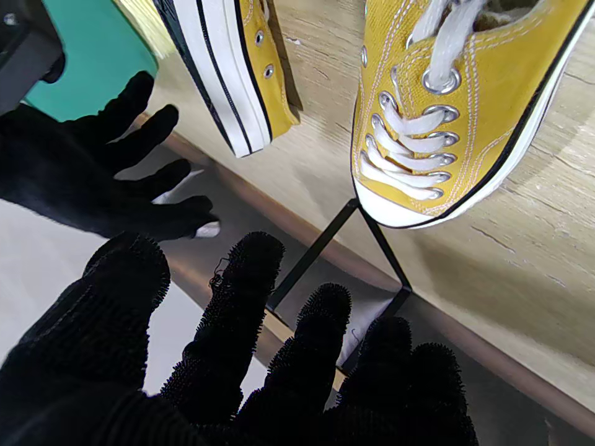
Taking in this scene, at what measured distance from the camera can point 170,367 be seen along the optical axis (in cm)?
50.8

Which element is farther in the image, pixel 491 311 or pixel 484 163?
pixel 491 311

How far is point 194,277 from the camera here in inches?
21.74

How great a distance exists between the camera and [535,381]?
431mm

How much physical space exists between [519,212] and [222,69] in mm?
211

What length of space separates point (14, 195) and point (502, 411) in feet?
1.756

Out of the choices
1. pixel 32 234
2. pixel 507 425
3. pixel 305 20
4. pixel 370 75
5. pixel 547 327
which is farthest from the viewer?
pixel 32 234

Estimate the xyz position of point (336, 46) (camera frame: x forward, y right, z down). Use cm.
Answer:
(21.7, 2.3, -10.8)

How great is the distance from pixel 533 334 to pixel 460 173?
0.276m

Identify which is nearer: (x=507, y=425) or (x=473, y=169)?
(x=473, y=169)

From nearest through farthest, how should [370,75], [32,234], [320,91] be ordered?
1. [370,75]
2. [320,91]
3. [32,234]

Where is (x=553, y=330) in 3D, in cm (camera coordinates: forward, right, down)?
(33.0, 22.6, 9.6)

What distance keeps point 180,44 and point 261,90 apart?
2.44 inches

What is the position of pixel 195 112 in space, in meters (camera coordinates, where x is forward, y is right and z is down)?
(0.501, -0.155, -0.166)

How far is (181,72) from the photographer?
412 millimetres

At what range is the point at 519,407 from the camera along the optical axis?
43.0 cm

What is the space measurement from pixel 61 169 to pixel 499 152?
21.0 cm

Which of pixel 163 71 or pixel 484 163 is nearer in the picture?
pixel 484 163

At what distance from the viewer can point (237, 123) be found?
10.02 inches

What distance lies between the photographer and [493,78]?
0.115 meters

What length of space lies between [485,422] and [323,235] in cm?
30.7

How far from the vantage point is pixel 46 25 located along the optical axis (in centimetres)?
11.5

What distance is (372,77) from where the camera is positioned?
0.152 m
